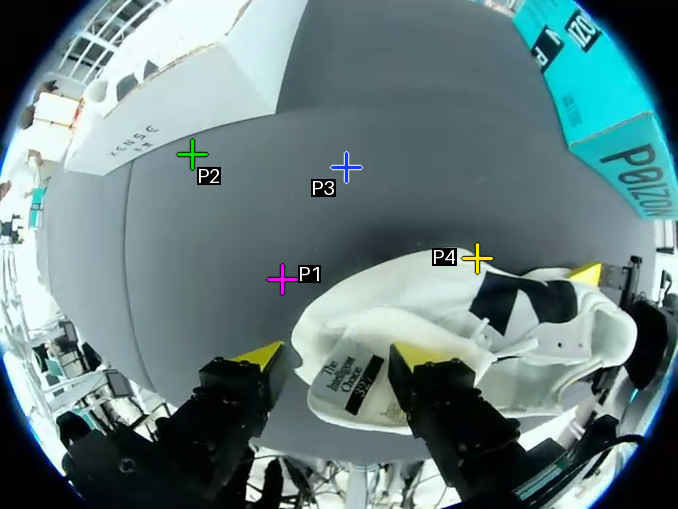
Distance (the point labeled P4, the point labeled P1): 6.2 inches
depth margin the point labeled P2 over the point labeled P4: 1.1 inches
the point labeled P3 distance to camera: 6.4 inches
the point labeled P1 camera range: 7.0 inches
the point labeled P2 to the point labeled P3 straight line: 6.5 inches
